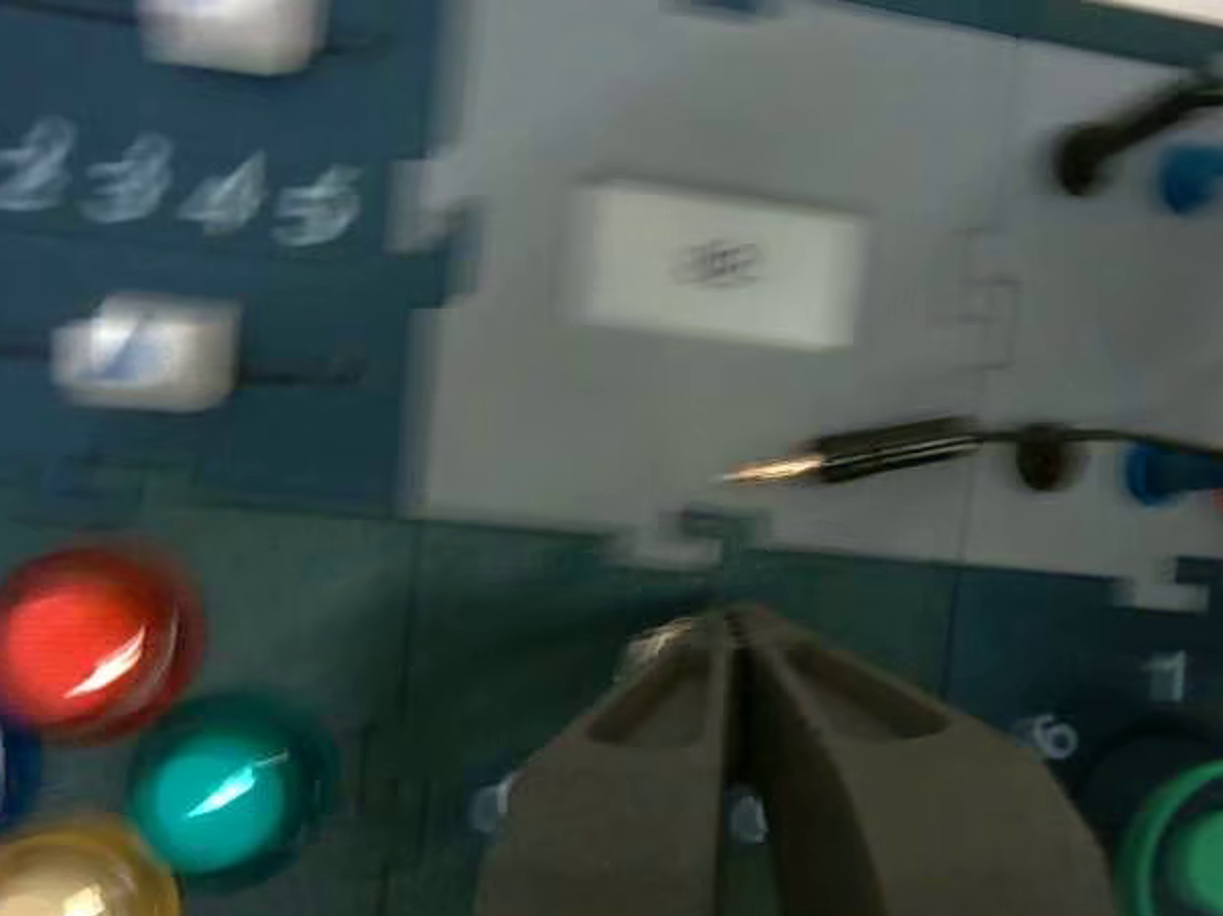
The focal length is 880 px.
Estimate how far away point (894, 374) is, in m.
0.171
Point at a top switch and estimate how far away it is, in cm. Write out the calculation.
Position in the image: (265, 39)
Opposite edges: (143, 37), (324, 37)
Size in pixels = 324 - 143 = 181 px
Real size ~ 3.0 cm
Depth = focal length * real size / size in pixels = 880 * 3.0 / 181 = 14.6 cm
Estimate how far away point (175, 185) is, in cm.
14.9
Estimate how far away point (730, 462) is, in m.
0.167
